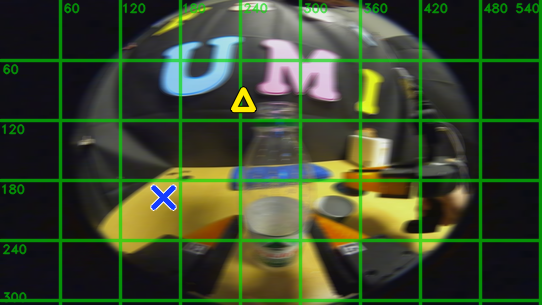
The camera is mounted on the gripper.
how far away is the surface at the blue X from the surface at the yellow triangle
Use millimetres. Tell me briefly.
About 443 millimeters.
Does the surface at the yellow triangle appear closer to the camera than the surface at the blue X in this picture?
nope
